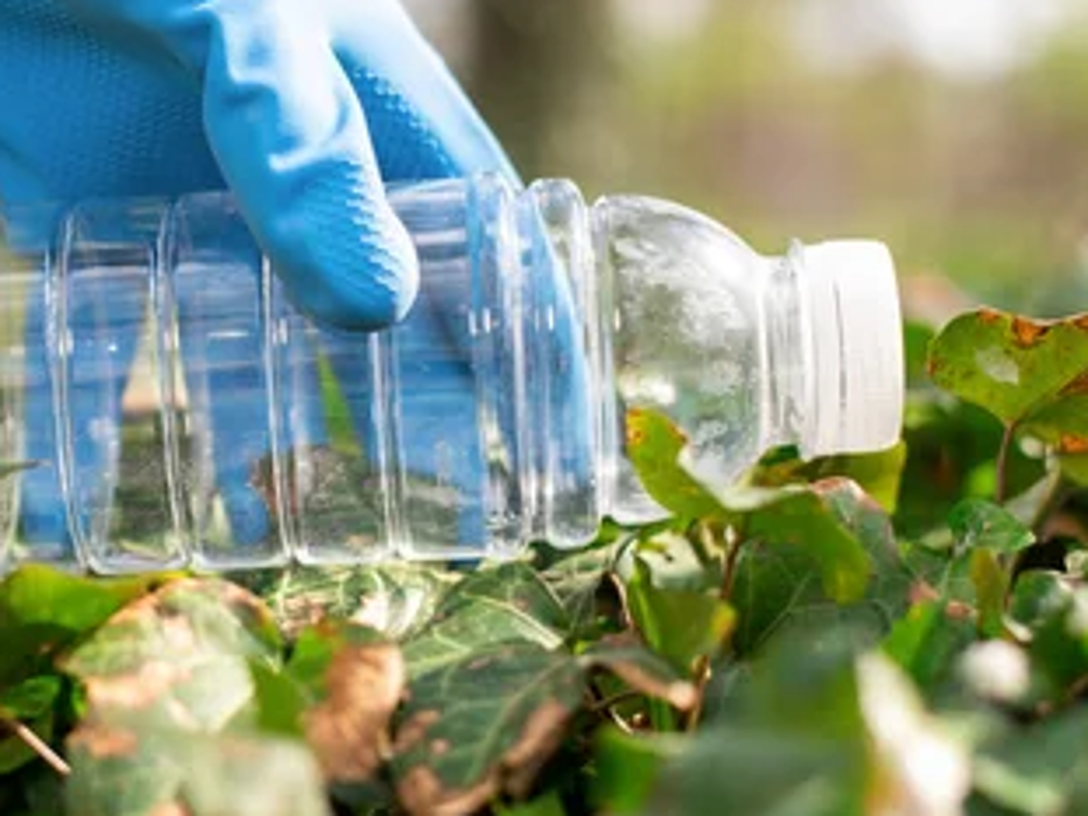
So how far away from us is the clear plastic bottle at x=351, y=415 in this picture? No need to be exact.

0.65 m

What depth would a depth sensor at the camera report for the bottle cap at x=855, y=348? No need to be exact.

0.56 m

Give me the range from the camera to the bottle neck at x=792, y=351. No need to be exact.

0.60 m

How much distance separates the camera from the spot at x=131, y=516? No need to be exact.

0.65 m

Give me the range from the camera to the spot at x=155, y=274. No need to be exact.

0.67 m

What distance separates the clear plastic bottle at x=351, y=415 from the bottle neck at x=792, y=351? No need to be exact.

0.09 m

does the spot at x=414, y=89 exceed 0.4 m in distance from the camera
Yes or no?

Yes

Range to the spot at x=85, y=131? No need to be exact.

0.62 m

